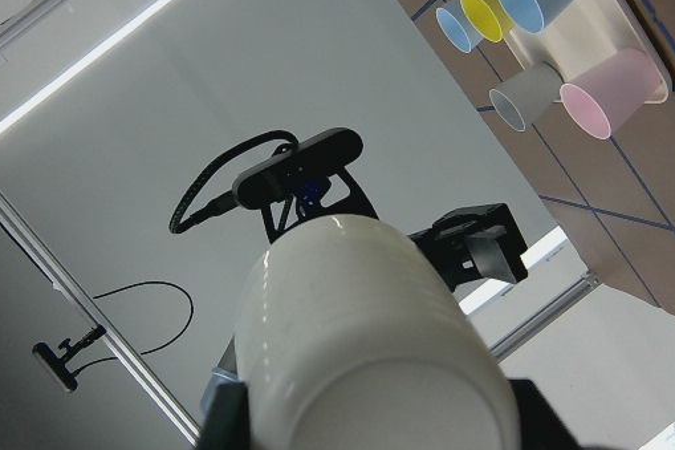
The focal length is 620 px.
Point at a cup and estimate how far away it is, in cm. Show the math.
Location: (610, 90)
Edge pixels: (598, 65), (628, 117)
Size in the image = √((628 − 598)² + (117 − 65)²) = 60 px
Actual size ≈ 6.4 cm
Distance from the camera = focal length × actual size ÷ size in the image = 620 × 6.4 ÷ 60 = 66.1 cm
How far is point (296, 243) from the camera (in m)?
0.189
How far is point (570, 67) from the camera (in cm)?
82.6
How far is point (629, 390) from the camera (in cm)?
249.2
